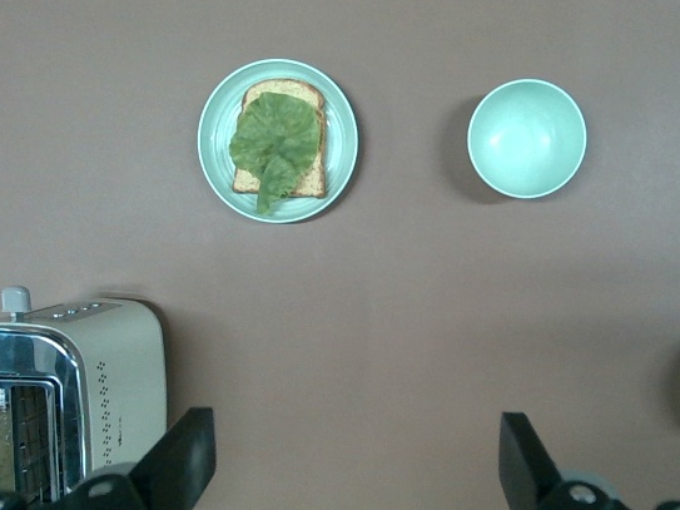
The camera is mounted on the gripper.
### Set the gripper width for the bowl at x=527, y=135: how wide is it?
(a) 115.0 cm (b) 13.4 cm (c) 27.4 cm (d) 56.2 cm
(b) 13.4 cm

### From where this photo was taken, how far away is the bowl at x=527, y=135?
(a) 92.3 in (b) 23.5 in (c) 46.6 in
(b) 23.5 in

